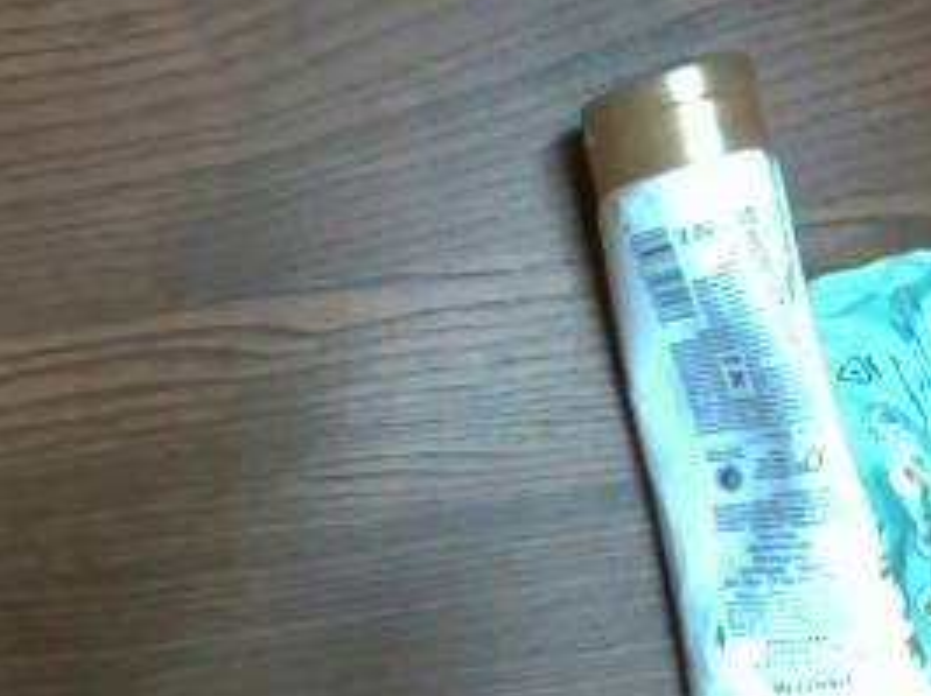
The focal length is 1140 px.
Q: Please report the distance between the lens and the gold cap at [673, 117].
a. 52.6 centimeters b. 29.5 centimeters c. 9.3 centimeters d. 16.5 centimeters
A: b
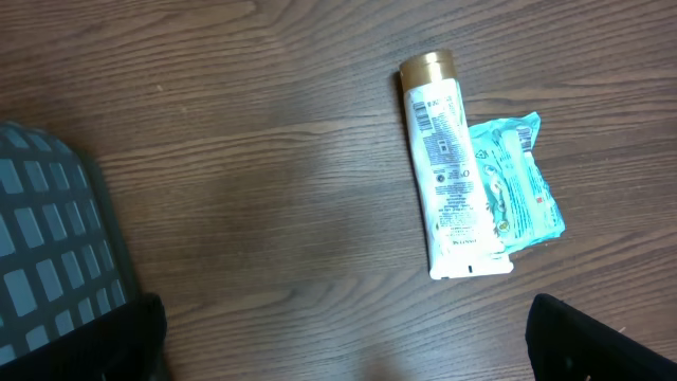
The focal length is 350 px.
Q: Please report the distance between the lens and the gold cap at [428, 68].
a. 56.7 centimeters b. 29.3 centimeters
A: b
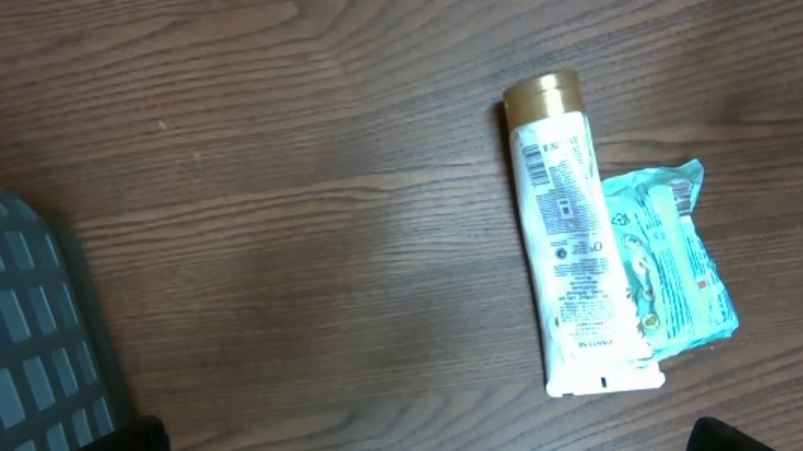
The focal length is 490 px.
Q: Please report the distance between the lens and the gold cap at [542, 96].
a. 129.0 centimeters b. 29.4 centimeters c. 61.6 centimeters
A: b
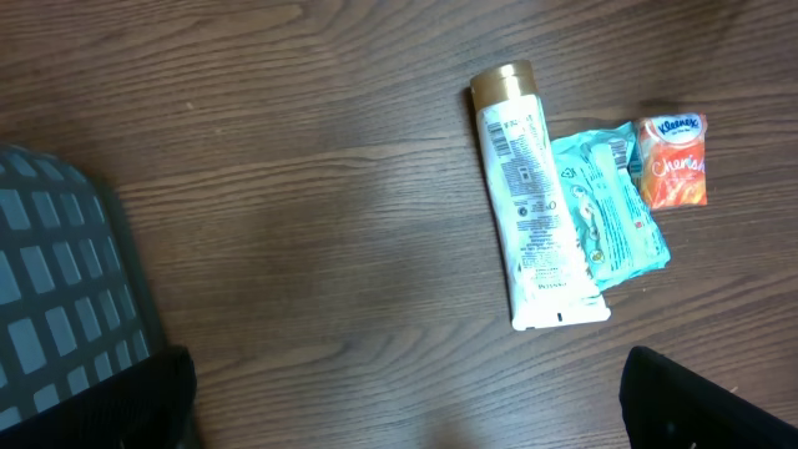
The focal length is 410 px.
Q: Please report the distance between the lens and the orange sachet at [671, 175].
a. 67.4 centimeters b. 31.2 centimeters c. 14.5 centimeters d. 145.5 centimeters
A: b
